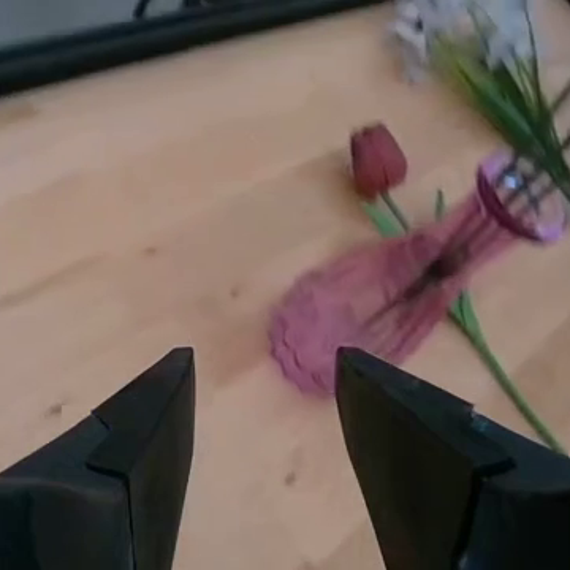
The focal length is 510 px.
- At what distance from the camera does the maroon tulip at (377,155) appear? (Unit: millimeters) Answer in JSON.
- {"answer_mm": 344}
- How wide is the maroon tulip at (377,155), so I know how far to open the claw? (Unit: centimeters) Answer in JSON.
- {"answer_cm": 3.3}
